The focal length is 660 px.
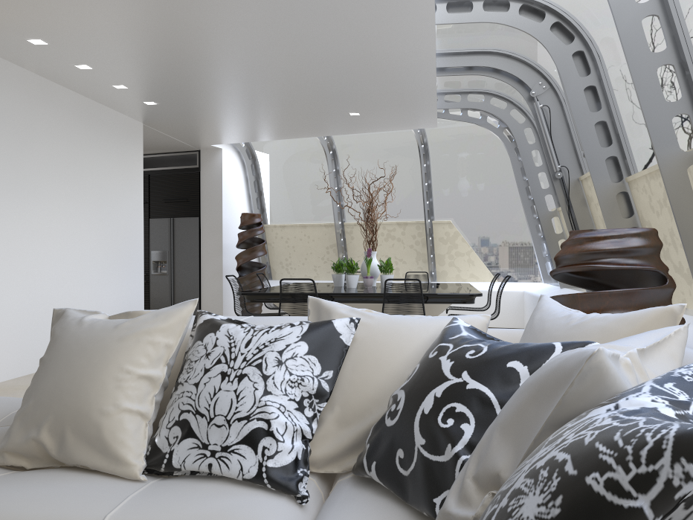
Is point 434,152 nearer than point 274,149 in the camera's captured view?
Yes

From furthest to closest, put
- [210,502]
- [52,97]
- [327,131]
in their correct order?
[327,131] > [52,97] > [210,502]

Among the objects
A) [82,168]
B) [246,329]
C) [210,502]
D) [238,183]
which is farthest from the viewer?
[238,183]

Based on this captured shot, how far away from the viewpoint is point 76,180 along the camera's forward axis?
7.18 meters

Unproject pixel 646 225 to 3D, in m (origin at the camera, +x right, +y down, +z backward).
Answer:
(2.32, -0.26, -5.07)

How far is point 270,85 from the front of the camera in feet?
22.6

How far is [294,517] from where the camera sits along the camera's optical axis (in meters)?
1.61

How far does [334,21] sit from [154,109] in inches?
145

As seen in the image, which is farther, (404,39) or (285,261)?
(285,261)

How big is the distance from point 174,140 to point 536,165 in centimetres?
533

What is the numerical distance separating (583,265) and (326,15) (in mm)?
2921

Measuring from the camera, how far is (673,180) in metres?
3.75

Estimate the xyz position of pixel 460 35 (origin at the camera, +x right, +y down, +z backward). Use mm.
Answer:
(1100, -2163, -6374)

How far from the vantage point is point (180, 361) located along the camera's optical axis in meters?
2.19

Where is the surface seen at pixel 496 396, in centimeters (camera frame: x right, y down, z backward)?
(34, 31, -149)

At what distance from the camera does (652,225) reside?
493cm

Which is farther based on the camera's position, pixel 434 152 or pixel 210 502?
pixel 434 152

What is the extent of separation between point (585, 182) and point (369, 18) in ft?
9.43

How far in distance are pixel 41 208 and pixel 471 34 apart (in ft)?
14.8

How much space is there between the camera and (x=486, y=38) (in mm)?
6456

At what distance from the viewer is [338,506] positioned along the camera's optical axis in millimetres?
1617

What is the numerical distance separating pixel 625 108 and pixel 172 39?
363 cm

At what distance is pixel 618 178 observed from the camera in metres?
5.34
